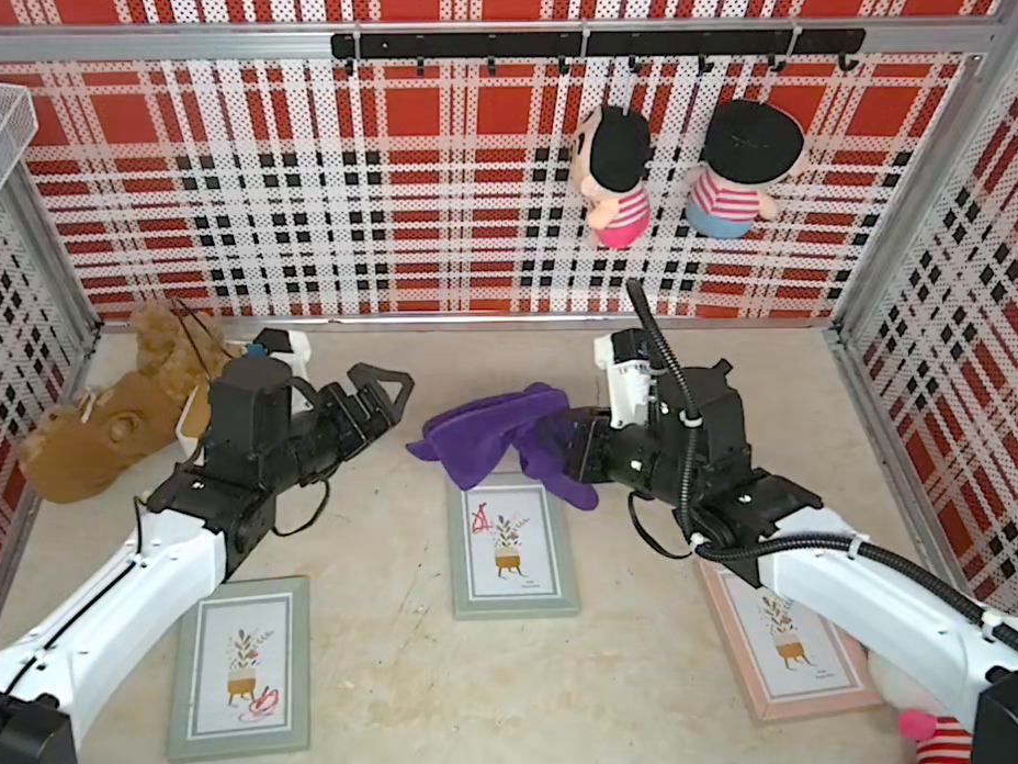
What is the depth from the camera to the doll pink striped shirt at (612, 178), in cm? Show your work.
True size ≈ 17.7 cm
Edge pixels: (609, 104), (614, 251)
Size in the image = √((614 - 609)² + (251 - 104)²) = 147 px
Focal length ≈ 800 px
Distance from the camera = focal length · true size / size in the image = 800 · 17.7 / 147 = 96.3 cm
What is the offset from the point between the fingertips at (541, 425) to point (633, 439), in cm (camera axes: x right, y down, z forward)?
7.0, 1.0, -10.6
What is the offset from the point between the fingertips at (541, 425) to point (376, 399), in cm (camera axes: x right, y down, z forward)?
-16.3, -2.7, -10.3
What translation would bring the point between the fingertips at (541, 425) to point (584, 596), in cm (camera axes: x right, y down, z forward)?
6.5, 20.5, 11.0
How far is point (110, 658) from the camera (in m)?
0.49
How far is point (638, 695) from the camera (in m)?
0.88
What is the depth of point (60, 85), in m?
0.97
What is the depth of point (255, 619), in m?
0.92
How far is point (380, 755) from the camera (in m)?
0.84
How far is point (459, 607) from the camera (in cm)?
93.3
